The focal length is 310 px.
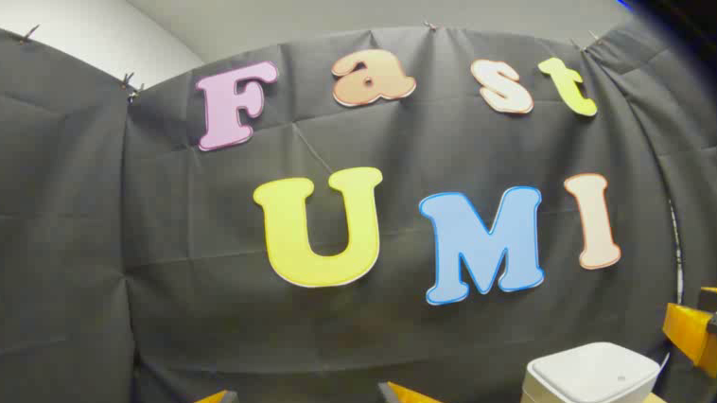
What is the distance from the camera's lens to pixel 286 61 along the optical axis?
863mm

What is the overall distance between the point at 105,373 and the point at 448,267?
40.33 inches

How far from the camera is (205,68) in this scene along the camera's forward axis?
90.0cm

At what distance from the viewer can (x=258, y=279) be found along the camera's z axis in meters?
0.722

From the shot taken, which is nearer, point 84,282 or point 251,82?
point 84,282

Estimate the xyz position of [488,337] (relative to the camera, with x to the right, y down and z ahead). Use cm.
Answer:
(35.3, 36.4, 65.4)

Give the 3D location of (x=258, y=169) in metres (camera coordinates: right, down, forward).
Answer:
(-0.267, -0.104, 0.794)

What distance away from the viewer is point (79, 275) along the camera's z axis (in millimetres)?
555

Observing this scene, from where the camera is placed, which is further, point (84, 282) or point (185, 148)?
point (185, 148)

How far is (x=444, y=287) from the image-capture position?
68.6 centimetres

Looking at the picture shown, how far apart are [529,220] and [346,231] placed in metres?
0.485

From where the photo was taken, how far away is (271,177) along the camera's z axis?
0.787 metres

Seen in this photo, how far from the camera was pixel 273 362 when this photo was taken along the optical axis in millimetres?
666

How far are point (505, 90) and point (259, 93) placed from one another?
2.454 ft

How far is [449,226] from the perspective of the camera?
0.714 m

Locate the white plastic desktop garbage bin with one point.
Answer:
(585,391)

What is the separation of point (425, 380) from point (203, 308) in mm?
647
